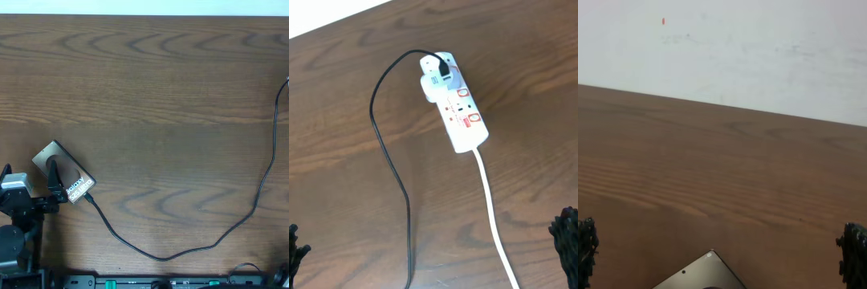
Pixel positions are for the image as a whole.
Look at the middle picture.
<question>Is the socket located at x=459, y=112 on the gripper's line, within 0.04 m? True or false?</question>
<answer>false</answer>
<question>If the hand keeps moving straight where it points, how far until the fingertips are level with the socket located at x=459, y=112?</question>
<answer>0.38 m</answer>
